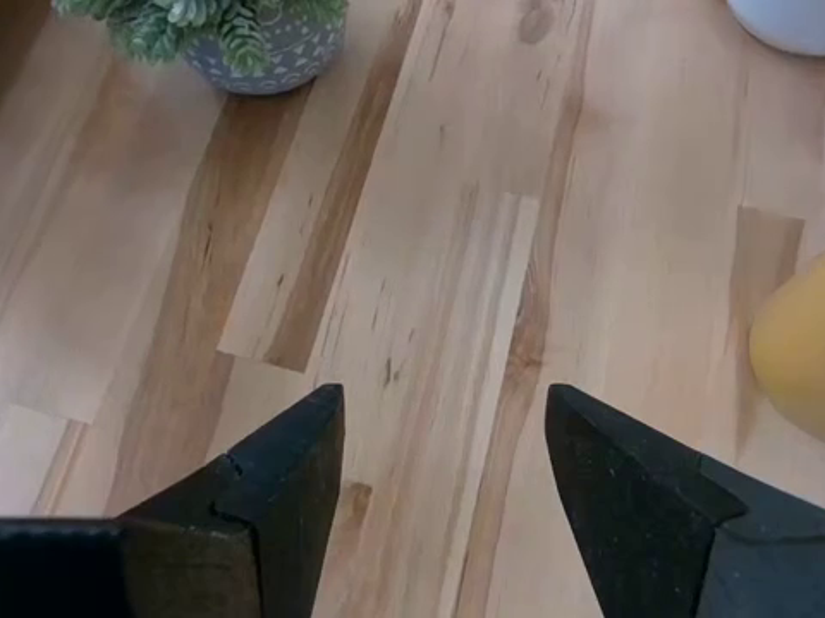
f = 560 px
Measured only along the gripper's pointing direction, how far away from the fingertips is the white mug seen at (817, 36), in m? 0.213 m from the fingertips.
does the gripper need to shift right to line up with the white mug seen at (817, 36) Yes
